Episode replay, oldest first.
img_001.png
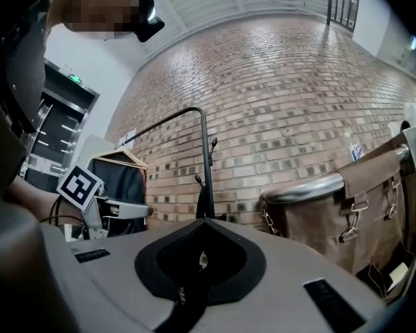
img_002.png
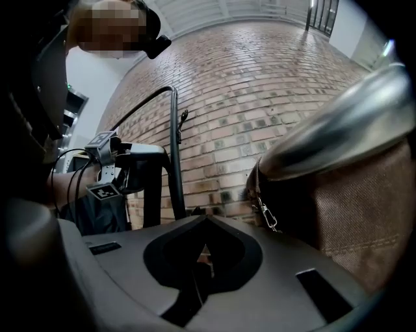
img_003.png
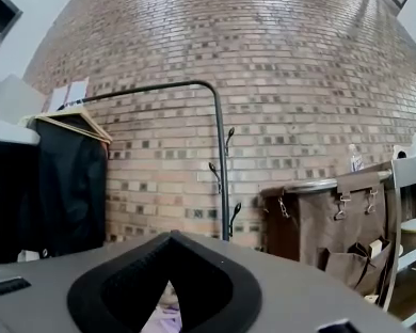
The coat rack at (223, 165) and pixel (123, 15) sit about 199 centimetres from each other.
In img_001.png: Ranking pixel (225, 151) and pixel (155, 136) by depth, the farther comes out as pixel (155, 136).
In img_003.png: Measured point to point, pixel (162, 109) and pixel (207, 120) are 29 centimetres apart.
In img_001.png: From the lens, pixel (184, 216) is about 66 centimetres away.
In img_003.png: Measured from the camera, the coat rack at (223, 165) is 62 centimetres away.
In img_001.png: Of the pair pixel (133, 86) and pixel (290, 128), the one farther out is pixel (133, 86).
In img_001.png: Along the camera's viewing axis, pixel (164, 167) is 83 centimetres out.
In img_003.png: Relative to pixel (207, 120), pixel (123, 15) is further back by 26 centimetres.
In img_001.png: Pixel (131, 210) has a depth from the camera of 20 centimetres.
